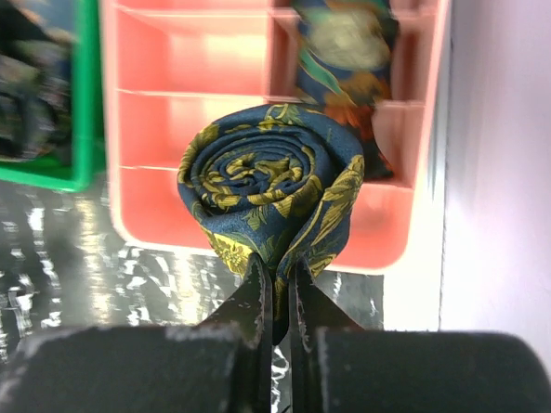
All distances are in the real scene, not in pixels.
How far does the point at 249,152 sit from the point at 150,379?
125mm

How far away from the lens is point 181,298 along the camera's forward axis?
40.3 cm

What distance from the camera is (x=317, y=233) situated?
12.5cm

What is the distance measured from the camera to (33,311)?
0.446 m

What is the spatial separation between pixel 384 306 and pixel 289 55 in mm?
253

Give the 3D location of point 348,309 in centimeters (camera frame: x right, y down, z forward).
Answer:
(7.5, 10.5, 36.8)

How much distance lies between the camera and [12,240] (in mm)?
432

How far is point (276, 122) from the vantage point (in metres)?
0.150

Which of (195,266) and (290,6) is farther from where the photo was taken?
(195,266)

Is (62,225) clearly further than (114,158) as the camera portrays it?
Yes

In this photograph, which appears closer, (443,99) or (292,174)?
(292,174)

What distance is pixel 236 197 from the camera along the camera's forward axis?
133 millimetres

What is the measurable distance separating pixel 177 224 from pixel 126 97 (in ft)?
0.374

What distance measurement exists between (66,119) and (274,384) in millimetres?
331

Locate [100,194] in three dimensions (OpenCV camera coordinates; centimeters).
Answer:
(-18.9, -1.3, 39.8)

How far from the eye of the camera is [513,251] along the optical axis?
298mm

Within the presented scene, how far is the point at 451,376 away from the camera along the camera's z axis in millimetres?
30

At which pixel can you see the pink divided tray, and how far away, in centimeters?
(171,124), 35.9 centimeters
